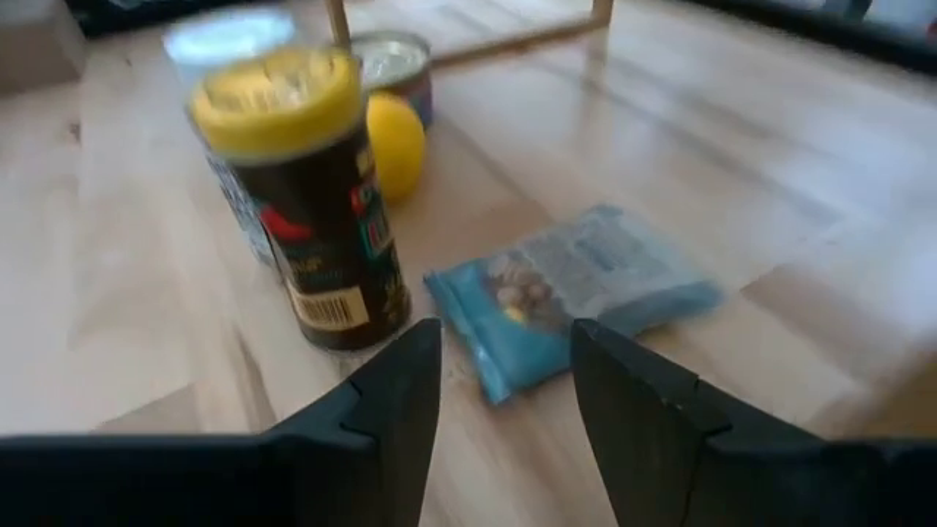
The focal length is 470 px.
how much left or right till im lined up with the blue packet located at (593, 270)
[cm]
My estimate is 4.0 centimeters to the right.

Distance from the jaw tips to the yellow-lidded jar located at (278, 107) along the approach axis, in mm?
Approximately 36 millimeters.

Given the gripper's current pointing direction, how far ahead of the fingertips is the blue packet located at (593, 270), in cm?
Around 8.0 centimeters forward.

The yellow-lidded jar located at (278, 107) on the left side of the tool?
yes

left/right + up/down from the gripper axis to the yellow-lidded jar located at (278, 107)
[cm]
It's 6.1 centimeters to the left and 5.1 centimeters up in the gripper's frame.

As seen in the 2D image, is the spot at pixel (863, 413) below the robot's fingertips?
Yes.

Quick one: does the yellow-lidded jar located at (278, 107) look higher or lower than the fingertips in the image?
In the image, the yellow-lidded jar located at (278, 107) appears higher than the fingertips.

